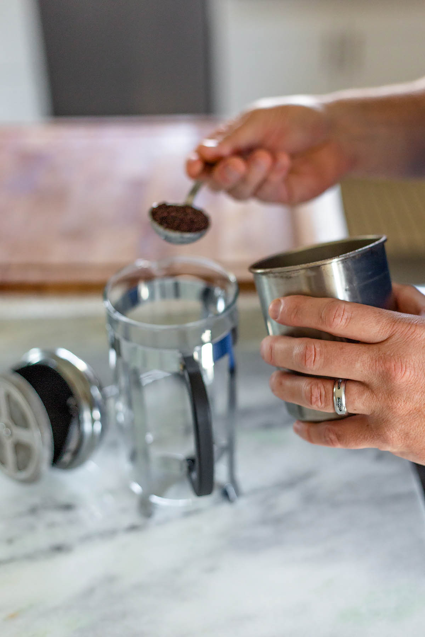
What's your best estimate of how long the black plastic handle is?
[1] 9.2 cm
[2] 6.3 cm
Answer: 1
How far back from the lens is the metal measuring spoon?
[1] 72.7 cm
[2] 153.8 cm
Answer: 1
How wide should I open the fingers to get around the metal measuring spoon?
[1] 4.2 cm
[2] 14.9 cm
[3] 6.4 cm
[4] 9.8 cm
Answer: 1
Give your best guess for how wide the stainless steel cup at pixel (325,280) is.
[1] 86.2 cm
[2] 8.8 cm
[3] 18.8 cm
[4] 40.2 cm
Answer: 2
